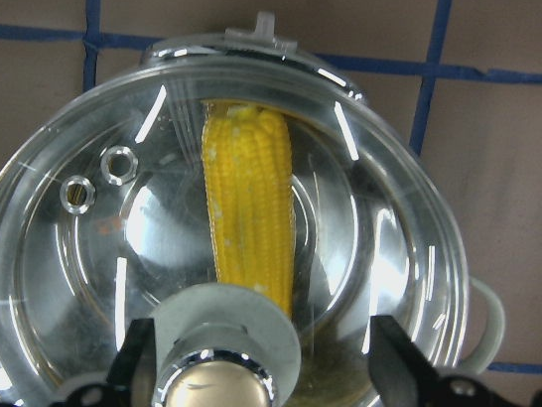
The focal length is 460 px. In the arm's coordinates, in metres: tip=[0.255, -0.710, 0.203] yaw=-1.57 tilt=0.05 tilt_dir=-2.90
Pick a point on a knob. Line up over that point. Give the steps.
Knob: pixel (219, 373)
Going straight down, the gripper lands at: (254, 299)
Offset right in the picture ≈ -0.015 m
Offset up in the picture ≈ -0.016 m
Picture right, in the arm's axes = (cos(yaw), sin(yaw)) = (cos(-1.57), sin(-1.57)) = (0.001, -1.000)
Picture up, in the arm's axes = (-sin(yaw), cos(yaw)) = (1.000, 0.001)
Move = offset right × picture right + offset up × picture up = -0.015 × (0.001, -1.000) + (-0.016) × (1.000, 0.001) = (-0.016, 0.015) m
Target = tip + move = (0.255, -0.710) + (-0.016, 0.015) = (0.239, -0.695) m
Distance to move = √((-0.016)² + 0.015²) = 0.022 m
Lined up before moving (within 0.02 m)? 0.022 ≥ 0.02, so no
